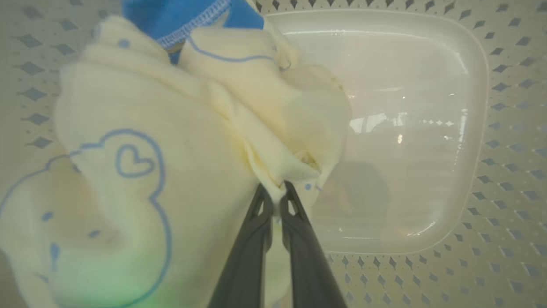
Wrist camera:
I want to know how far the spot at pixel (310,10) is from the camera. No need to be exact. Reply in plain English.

I'd estimate 6 inches.

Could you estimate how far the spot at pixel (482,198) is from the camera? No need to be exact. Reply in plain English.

Depth: 7 inches.

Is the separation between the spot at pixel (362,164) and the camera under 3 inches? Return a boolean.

False

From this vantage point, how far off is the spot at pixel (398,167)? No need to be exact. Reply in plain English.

Approximately 7 inches.

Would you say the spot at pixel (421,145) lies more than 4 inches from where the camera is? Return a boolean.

True

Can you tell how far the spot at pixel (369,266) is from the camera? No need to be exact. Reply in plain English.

Somewhere near 9 inches.

